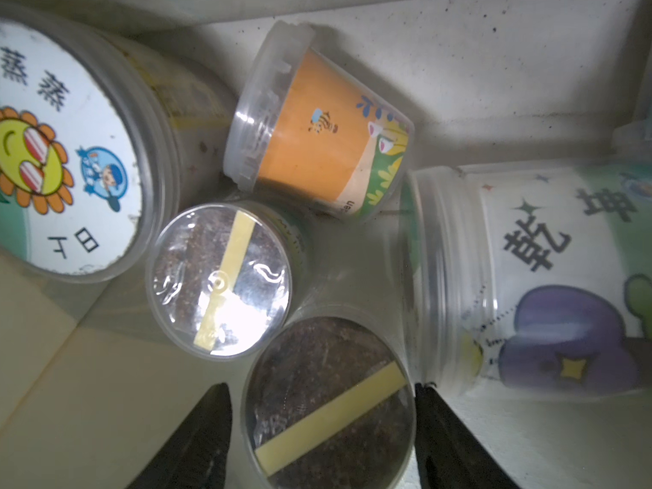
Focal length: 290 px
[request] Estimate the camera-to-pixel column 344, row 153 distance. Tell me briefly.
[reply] 11.0cm from the camera.
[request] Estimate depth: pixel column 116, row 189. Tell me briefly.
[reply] Roughly 9.1cm.
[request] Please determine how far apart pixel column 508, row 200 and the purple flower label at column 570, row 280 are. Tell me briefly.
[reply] About 2.7cm.
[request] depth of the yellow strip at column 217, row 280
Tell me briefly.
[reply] Looks like 9.9cm.
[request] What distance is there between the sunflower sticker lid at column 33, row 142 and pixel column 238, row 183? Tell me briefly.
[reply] Approximately 6.3cm.
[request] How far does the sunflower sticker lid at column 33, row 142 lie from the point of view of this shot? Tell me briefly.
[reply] 8.8cm, roughly.
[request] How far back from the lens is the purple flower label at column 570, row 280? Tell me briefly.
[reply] 8.3cm from the camera.
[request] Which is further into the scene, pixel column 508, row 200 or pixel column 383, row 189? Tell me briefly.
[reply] I think pixel column 383, row 189.
